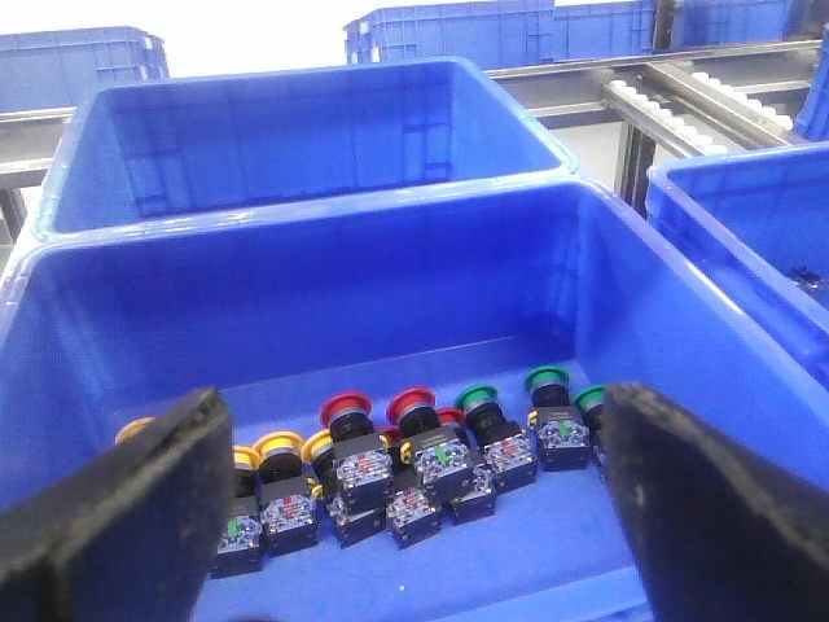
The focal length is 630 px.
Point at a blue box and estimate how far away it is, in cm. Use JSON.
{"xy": [176, 154], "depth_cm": 73.7}
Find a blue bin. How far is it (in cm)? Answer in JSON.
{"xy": [378, 294], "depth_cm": 52.0}
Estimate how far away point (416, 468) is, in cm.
41.8
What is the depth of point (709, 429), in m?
0.082
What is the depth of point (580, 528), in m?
0.439
